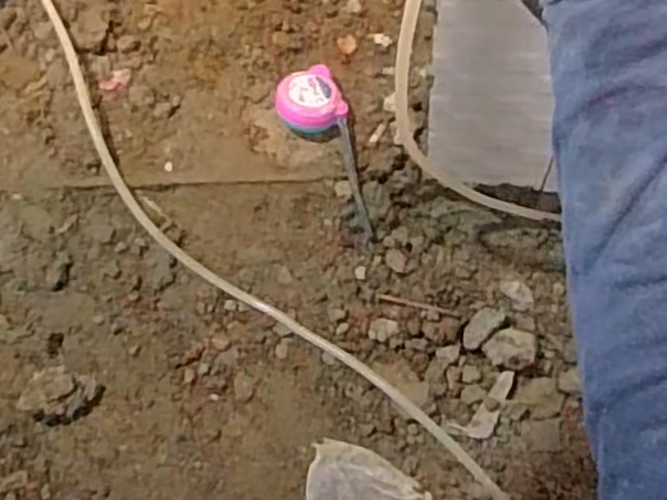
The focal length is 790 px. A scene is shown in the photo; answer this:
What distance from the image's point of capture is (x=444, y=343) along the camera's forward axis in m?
0.745

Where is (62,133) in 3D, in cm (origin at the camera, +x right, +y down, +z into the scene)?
(-28.3, -12.2, 83.6)

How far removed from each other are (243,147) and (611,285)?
22.29 inches

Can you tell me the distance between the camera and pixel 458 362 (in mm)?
745

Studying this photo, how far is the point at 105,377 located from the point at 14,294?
130 millimetres

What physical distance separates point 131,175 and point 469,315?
366 mm

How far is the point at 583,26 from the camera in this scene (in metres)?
0.269

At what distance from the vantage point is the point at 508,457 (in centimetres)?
72.6

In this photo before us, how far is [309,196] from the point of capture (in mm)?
802

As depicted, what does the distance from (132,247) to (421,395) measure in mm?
328

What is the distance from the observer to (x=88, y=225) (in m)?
0.817

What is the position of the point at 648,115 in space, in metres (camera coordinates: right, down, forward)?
(0.108, -0.046, 0.264)

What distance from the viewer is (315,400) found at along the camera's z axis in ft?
2.497

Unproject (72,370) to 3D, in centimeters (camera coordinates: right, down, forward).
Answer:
(-25.2, 11.7, 77.8)

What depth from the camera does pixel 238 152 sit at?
811 millimetres

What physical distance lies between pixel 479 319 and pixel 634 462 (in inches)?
17.34

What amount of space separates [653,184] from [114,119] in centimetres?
67.3

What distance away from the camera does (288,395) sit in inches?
30.24
